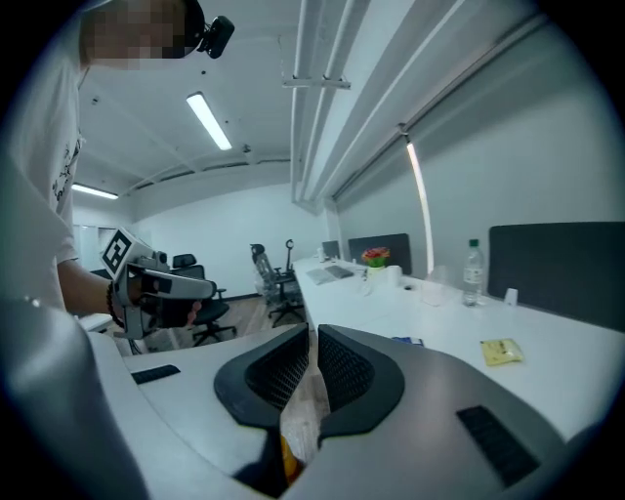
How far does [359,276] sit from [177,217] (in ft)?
13.990

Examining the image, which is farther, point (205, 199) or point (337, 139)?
point (205, 199)

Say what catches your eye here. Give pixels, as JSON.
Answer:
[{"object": "blue wrapper", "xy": [407, 340]}, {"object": "yellow packet", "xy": [501, 351]}]

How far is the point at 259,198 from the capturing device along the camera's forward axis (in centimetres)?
319.5

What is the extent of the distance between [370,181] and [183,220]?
4.051 m

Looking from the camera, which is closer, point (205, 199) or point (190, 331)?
point (190, 331)

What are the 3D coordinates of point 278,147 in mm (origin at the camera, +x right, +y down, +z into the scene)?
(-782, -2474, 3007)

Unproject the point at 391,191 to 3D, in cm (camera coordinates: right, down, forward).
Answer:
(68.9, -53.7, 115.2)

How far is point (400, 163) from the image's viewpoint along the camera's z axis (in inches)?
37.42

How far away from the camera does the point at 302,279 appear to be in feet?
3.974

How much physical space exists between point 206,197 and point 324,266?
10.953 ft

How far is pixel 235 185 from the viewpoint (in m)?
3.105

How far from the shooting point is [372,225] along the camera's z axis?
1562mm

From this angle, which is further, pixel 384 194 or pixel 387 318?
pixel 384 194

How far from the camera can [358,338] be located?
0.083m

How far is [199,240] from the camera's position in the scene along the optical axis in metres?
2.987

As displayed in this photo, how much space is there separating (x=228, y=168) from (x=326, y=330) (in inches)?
165.74

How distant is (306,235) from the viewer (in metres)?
3.350
